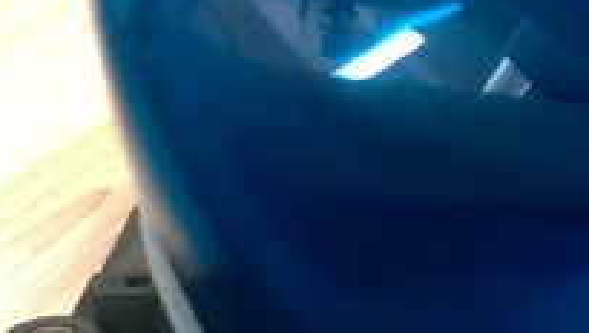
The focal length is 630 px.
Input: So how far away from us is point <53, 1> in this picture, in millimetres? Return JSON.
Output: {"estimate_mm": 216}
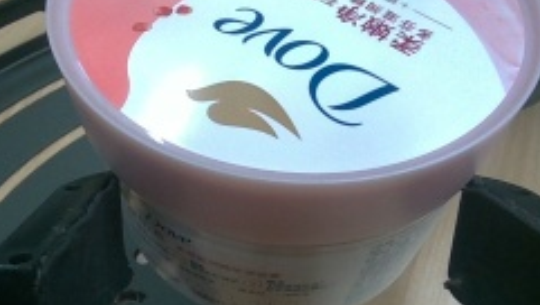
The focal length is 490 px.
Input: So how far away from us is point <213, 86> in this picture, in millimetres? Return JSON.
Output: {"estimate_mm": 74}
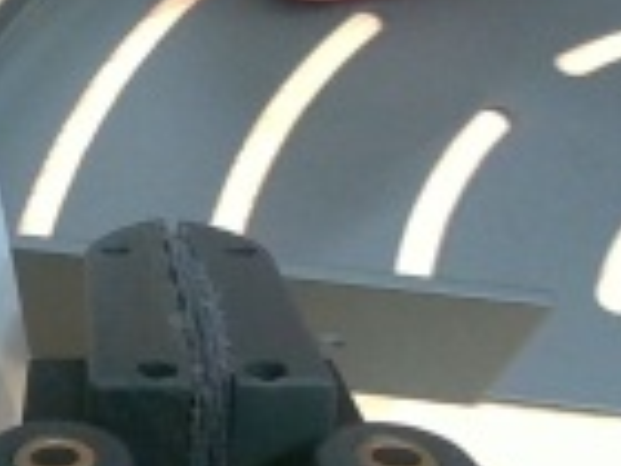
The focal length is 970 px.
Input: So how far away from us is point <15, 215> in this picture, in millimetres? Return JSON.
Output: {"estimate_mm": 205}
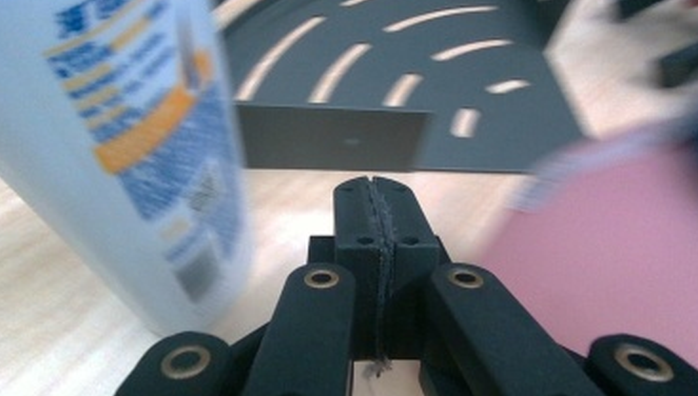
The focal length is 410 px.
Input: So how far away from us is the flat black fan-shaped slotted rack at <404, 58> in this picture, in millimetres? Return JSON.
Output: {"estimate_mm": 259}
